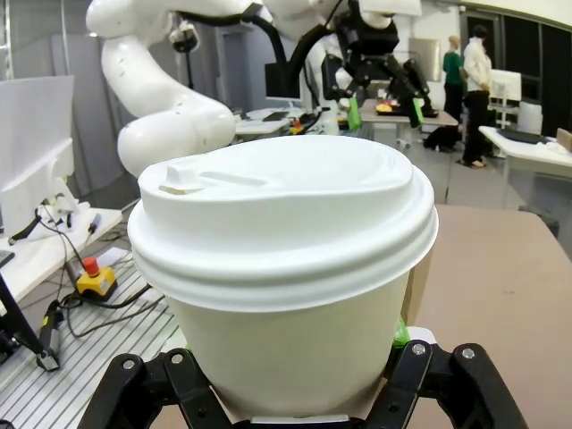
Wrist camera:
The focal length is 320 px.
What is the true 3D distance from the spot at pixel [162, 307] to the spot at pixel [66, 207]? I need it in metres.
0.560
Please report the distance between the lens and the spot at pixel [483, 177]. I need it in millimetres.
3105
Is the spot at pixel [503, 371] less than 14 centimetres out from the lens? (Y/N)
N
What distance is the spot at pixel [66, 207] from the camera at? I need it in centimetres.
91.2
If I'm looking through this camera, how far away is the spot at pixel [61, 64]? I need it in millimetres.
2699
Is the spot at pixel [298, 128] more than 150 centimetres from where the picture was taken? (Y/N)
Y
